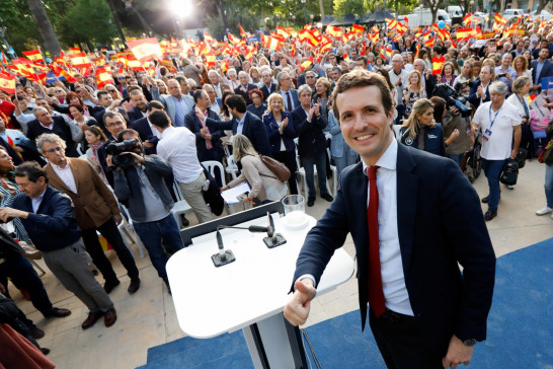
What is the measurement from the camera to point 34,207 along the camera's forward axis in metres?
3.03

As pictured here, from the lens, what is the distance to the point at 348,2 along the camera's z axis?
35.5 meters

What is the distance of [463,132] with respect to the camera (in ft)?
15.2

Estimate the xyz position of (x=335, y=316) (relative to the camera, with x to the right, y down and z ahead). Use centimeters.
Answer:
(61, 136, 325)

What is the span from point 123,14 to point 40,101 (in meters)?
43.2

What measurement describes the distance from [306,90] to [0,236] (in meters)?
4.28

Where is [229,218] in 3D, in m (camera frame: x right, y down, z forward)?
(-0.35, 0.25, 2.29)

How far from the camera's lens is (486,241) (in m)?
1.32

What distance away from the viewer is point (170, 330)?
3514 mm

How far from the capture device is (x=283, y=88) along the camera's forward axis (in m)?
6.07

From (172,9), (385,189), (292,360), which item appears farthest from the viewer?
(172,9)

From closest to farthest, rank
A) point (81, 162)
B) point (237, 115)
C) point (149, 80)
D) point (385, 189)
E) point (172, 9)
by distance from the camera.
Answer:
point (385, 189) < point (81, 162) < point (237, 115) < point (149, 80) < point (172, 9)

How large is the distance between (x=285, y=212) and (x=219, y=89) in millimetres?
6660

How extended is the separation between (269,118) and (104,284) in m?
3.33

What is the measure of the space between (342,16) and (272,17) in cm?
1100

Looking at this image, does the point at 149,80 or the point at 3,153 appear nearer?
the point at 3,153

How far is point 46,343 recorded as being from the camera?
3.64 meters

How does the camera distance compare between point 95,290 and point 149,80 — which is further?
point 149,80

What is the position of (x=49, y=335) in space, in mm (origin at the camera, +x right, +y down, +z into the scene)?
(-2703, 1781, 3741)

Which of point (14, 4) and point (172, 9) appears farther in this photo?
point (172, 9)

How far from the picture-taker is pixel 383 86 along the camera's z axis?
1364 mm

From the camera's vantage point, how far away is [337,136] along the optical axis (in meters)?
5.08

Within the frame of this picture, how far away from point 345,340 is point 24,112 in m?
8.31
